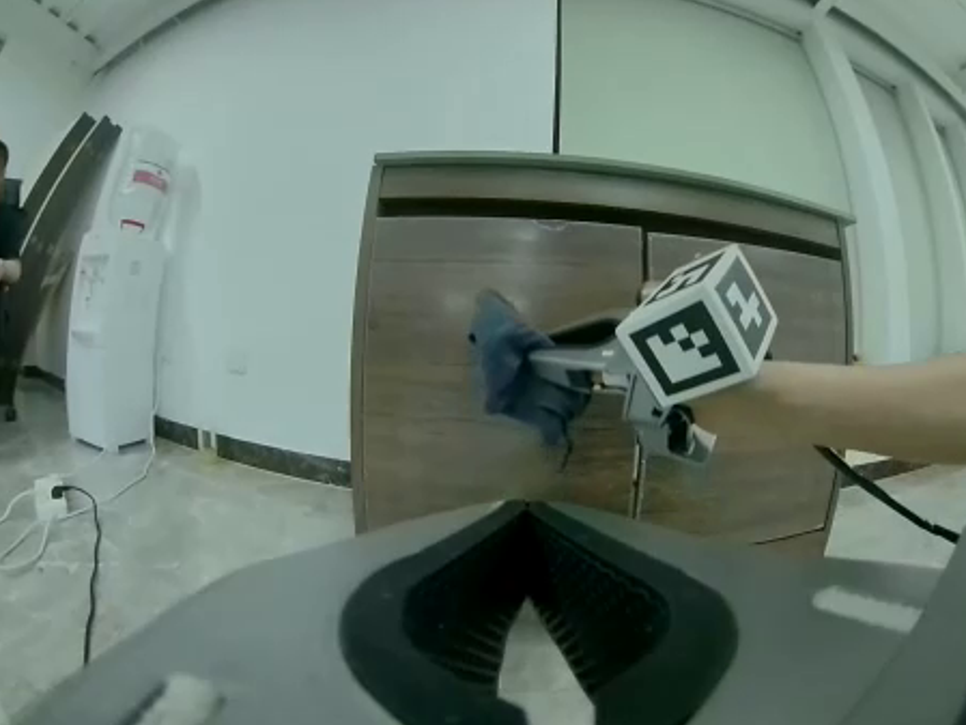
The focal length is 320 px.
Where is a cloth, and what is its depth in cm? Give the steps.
Location: (517, 392)
Edge pixels: (469, 331), (569, 420)
Size in pixels = √((569 - 469)² + (420 - 331)²) = 134 px
Actual size ≈ 12.8 cm
Distance = focal length × actual size / size in pixels = 320 × 12.8 / 134 = 30.6 cm
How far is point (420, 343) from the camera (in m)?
0.39
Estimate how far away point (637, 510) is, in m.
0.39
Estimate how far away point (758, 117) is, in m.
1.09
